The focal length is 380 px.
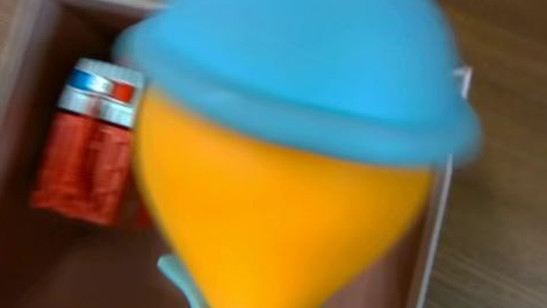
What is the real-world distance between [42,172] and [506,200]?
0.25m

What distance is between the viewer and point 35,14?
0.531 feet

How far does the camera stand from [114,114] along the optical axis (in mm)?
173

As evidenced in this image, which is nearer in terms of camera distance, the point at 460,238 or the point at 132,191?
the point at 132,191

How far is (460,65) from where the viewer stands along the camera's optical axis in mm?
230

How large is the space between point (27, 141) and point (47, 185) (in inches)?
0.94

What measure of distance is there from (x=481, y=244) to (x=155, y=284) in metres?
0.20

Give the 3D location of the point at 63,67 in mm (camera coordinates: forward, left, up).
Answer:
(184, 104, 43)

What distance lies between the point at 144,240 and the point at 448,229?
18.3 cm

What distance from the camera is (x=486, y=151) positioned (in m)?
0.22

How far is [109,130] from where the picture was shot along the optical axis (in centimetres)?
17.3

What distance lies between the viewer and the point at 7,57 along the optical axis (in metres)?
0.26

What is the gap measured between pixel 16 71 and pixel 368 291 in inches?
8.29

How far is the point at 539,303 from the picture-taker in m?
0.21

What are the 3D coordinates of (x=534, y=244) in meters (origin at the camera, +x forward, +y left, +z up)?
(0.215, -0.148, -0.051)

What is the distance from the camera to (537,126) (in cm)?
22.2

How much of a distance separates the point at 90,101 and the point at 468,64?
213 mm

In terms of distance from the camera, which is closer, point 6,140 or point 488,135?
point 6,140

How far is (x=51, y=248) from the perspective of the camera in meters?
0.21

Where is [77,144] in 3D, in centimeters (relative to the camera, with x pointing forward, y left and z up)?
(17.2, 9.1, 0.4)

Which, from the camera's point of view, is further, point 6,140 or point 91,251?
point 91,251
